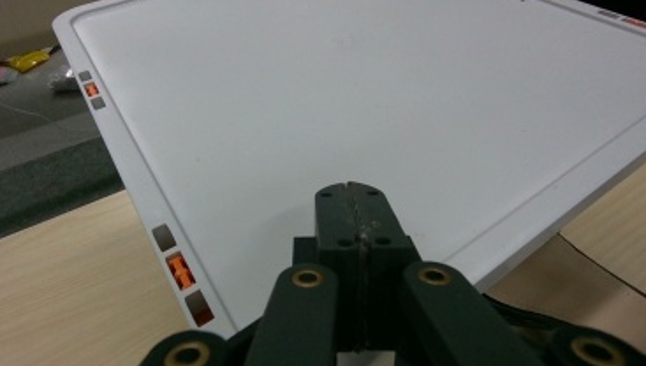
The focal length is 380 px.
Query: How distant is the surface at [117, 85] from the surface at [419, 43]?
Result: 0.141 m.
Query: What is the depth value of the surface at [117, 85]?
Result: 0.171 m.
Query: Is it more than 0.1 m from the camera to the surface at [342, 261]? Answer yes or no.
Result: No.
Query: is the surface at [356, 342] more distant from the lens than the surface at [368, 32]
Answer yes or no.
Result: No.
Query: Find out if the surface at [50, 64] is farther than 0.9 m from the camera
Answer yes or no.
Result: Yes.
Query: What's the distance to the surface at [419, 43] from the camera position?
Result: 0.182 m.
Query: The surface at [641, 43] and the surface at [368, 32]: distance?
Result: 0.125 m.
